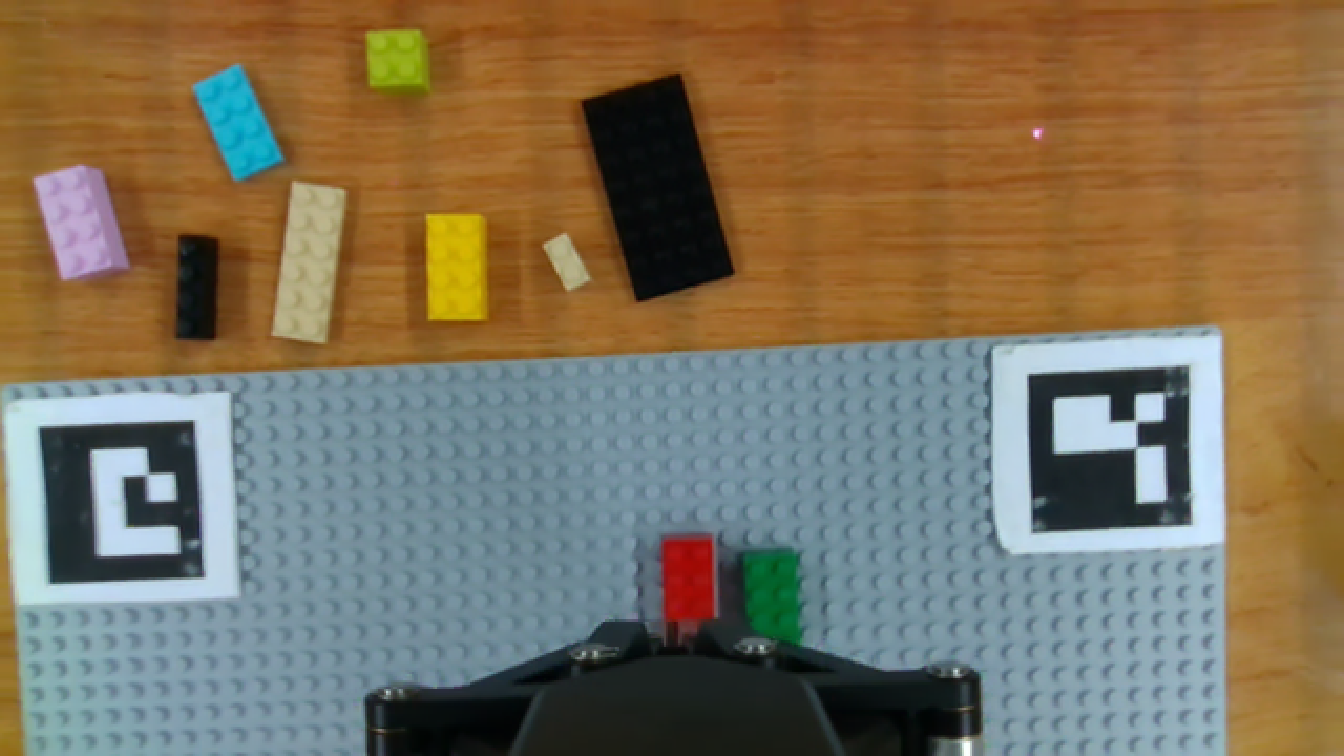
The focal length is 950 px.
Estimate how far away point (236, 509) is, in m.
0.30
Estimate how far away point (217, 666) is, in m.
0.30
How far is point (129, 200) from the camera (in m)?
0.30
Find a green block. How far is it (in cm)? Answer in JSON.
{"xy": [400, 49], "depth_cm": 28.6}
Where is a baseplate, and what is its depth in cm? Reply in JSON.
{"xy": [465, 492], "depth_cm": 30.1}
